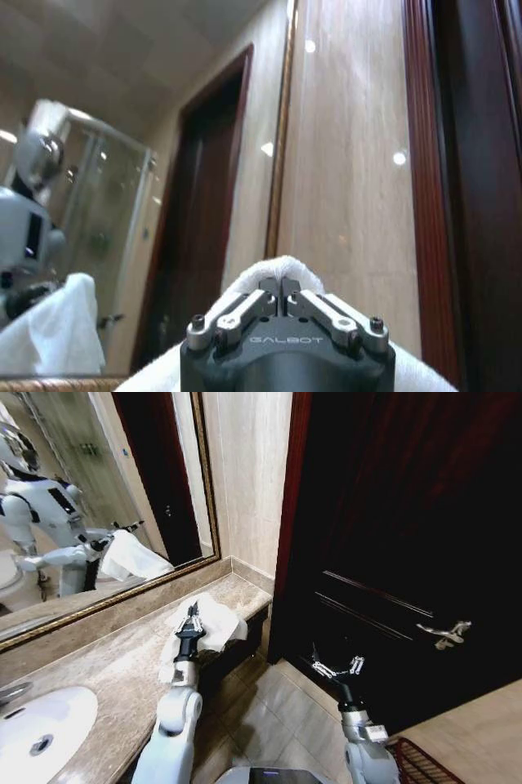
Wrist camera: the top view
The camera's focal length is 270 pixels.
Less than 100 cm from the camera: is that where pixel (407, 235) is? Yes
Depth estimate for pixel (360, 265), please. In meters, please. 0.657 m from the camera.
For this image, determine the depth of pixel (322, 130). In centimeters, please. I'd say 86.2 cm.
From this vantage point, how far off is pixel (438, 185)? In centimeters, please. It's about 56.6 cm away.
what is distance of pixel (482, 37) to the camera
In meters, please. About 0.674 m.
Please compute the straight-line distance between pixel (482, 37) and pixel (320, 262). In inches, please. About 23.6 in apart.
